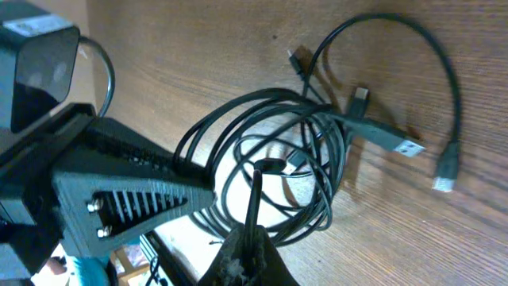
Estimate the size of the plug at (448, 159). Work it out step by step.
True size: about 3.0 cm
Edge pixels: (443, 190), (452, 142)
Size in the image = sqrt((452 - 443)^2 + (190 - 142)^2) = 49 px
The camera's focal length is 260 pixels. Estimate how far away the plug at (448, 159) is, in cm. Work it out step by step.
Distance = focal length * true size / size in the image = 260 * 3.0 / 49 = 15.9 cm
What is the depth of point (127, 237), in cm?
15.0
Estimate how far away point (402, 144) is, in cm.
15.9
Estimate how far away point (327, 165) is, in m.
0.201
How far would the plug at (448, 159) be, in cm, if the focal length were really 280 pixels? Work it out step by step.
Distance = focal length * true size / size in the image = 280 * 3.0 / 49 = 17.1 cm
